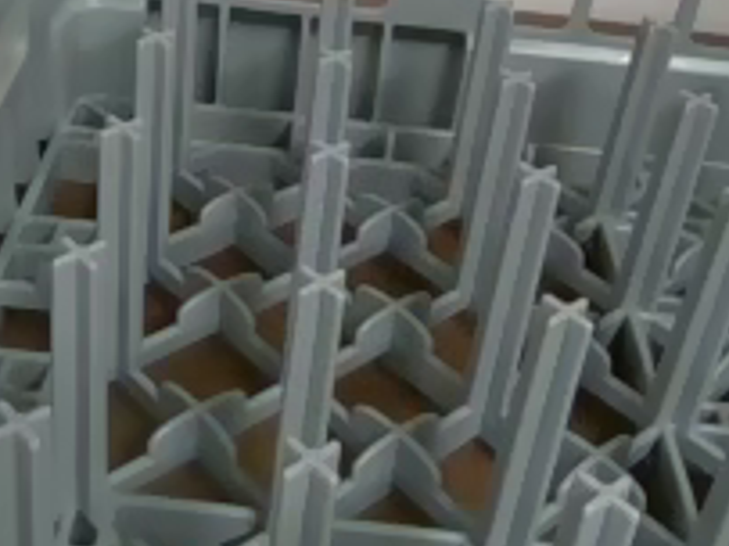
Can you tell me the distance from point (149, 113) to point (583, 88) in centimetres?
16.7

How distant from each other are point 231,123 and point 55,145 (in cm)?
6.7

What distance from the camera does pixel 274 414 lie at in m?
0.333

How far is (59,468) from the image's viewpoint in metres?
0.281

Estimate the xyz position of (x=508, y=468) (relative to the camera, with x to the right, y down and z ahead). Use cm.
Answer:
(3.3, 4.6, 28.9)

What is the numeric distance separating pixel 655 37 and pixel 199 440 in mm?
220

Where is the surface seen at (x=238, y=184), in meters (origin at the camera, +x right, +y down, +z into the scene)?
(-0.046, -0.032, 0.423)

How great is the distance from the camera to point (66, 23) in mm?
415

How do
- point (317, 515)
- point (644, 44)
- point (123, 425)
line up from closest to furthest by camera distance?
point (317, 515)
point (123, 425)
point (644, 44)

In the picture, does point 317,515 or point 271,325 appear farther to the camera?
point 271,325

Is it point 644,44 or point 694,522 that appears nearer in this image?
point 694,522

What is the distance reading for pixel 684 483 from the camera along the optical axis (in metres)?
0.334

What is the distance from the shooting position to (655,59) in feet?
1.373

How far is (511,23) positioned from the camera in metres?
0.424

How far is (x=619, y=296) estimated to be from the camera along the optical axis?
15.58 inches

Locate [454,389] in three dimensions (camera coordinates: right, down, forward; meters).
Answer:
(0.025, 0.033, 0.348)

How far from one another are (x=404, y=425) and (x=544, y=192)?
78 millimetres

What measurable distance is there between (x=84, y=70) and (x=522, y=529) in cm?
23.9

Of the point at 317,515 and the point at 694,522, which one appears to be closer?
the point at 317,515

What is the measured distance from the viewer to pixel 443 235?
1.378 ft

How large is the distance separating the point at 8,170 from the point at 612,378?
0.200m

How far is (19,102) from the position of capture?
372mm

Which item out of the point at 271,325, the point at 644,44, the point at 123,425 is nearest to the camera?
the point at 123,425
